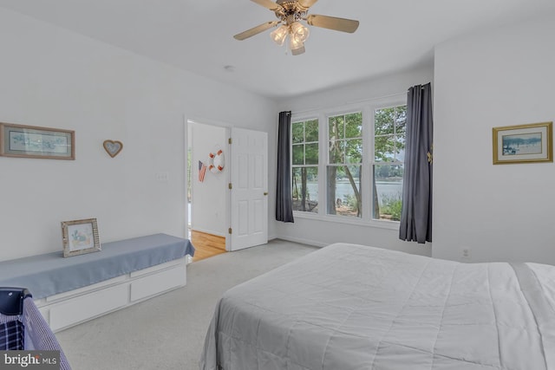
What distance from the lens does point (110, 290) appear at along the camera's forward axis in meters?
2.47

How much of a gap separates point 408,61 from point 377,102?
75 centimetres

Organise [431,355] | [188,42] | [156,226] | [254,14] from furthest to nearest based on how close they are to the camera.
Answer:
1. [156,226]
2. [188,42]
3. [254,14]
4. [431,355]

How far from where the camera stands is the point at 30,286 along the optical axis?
2.00 m

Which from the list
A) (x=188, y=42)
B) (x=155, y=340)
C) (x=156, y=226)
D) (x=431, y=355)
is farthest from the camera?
(x=156, y=226)

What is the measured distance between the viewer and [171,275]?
9.69 ft

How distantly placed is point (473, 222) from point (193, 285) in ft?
10.4

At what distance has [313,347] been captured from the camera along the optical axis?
3.39 ft

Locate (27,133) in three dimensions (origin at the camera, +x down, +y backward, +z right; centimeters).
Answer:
(-48, -250, -232)

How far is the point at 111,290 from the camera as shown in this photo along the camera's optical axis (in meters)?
2.48

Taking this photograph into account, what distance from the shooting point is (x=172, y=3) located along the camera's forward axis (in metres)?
2.28

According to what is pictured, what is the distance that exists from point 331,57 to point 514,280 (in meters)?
2.86

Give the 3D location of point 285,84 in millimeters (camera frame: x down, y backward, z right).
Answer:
(-1606, -4305, 132)

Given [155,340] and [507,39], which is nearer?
[155,340]

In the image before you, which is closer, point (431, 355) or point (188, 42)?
point (431, 355)

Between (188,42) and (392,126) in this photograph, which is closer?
(188,42)

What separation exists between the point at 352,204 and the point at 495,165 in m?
2.04

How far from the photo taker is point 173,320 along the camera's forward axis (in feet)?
7.75

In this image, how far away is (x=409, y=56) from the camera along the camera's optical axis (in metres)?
3.30

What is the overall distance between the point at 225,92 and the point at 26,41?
237 cm

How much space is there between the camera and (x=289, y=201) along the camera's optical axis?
5.04 m

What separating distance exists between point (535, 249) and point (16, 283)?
4414 millimetres

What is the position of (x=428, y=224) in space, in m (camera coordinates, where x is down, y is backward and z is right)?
(0.52, -3.52, 1.97)
